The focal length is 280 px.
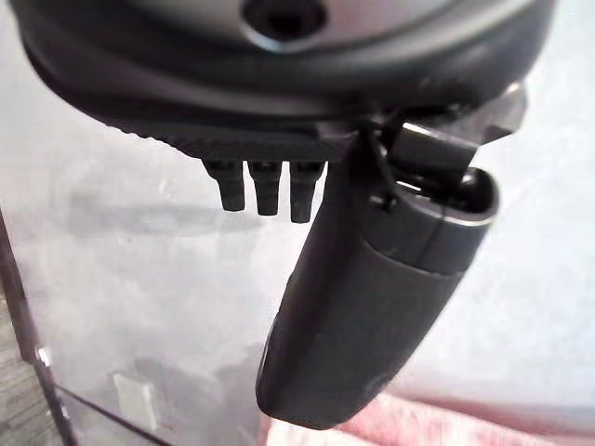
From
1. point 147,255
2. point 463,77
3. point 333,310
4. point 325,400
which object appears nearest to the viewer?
point 463,77

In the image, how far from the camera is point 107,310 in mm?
433

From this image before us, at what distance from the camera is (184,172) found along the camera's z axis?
0.970ft

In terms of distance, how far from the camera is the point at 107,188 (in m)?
0.370

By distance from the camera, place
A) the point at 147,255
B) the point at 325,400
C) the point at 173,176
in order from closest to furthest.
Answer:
the point at 325,400 → the point at 173,176 → the point at 147,255

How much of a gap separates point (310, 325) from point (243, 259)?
0.706 ft

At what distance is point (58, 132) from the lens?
1.323 ft

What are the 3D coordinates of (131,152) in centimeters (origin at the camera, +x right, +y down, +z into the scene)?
(-19.6, -9.5, 33.2)

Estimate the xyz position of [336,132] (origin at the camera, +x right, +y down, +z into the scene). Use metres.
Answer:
(0.008, -0.020, 0.054)

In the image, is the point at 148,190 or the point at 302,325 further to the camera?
the point at 148,190

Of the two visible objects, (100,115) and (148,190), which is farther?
(148,190)

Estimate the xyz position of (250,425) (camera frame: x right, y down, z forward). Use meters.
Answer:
(-0.053, 0.224, 0.323)

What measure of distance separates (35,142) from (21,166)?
0.082 metres

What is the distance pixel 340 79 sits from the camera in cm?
4.2

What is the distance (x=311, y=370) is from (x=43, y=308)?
2.350 feet

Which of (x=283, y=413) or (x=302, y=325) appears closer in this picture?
(x=302, y=325)

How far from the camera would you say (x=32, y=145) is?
45.0 cm

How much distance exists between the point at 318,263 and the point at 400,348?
0.091 ft

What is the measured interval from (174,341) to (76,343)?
297mm

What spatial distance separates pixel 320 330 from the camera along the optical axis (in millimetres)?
68

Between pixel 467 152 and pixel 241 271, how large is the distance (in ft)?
0.834

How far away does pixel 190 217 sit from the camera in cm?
30.5

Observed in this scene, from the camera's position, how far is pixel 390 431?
197 millimetres
